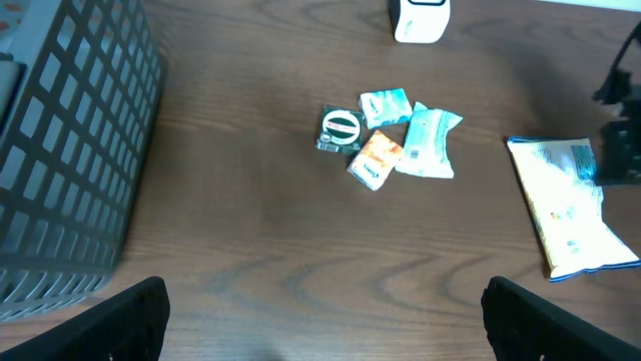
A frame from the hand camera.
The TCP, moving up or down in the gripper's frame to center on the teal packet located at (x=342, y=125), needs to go 6.6 cm down.
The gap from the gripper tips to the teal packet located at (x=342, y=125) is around 40.4 cm.
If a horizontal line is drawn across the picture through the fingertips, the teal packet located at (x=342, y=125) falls above it.
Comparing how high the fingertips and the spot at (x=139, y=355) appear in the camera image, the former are higher.
